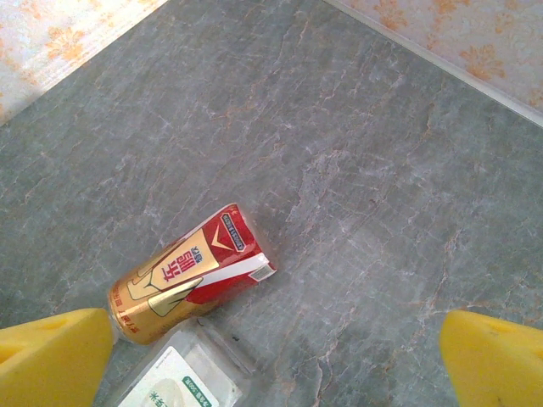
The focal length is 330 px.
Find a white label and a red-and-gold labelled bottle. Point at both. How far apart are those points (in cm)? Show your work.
White label: at (170, 385), depth ≈ 25.2 cm
Red-and-gold labelled bottle: at (223, 258), depth ≈ 27.0 cm
Difference across the image ≈ 10.2 cm
Depth difference = 27.0 - 25.2 = 1.8 cm
Straight-line distance = √(difference across the image² + depth difference²) = √(10.2² + 1.8²) = 10.4 cm
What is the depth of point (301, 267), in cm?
31.9
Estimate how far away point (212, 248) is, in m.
0.275
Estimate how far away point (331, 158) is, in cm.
35.8
